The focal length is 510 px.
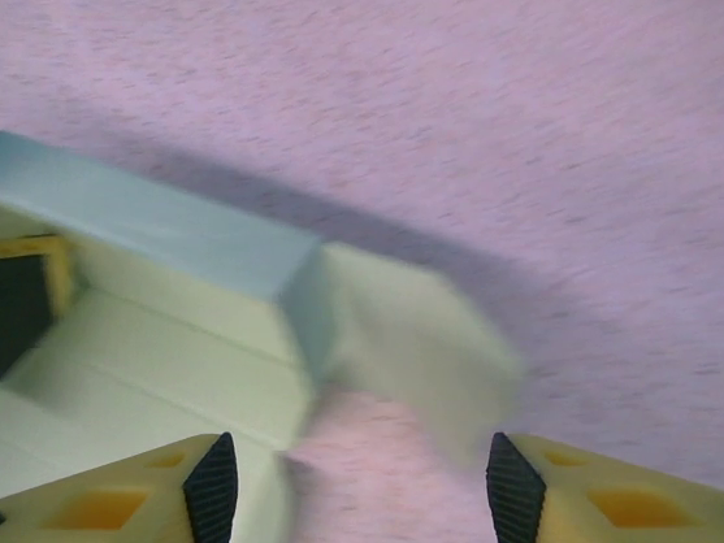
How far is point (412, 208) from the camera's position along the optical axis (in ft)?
0.99

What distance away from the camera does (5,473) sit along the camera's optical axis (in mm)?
229

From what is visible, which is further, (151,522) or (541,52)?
(541,52)

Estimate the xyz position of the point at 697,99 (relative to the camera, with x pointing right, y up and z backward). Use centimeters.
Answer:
(22.4, 11.5, -33.9)

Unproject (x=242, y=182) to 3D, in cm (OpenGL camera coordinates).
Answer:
(-7.4, 5.5, -31.2)

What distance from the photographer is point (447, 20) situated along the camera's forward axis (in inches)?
14.86

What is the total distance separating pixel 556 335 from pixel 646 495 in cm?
20.7

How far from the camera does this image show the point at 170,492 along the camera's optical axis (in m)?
0.07

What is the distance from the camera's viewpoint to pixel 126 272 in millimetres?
245

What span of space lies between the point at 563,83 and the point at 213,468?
35.0cm

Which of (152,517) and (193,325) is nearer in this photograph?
(152,517)

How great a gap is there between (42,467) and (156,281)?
9.9 cm

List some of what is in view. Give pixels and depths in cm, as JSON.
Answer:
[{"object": "box", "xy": [159, 233], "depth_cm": 17.6}]

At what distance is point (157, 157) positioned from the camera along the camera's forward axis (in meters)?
0.32

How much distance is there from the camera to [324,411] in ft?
0.82

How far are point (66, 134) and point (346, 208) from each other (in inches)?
7.68

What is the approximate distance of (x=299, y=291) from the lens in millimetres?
174

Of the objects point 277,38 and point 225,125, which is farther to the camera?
point 277,38
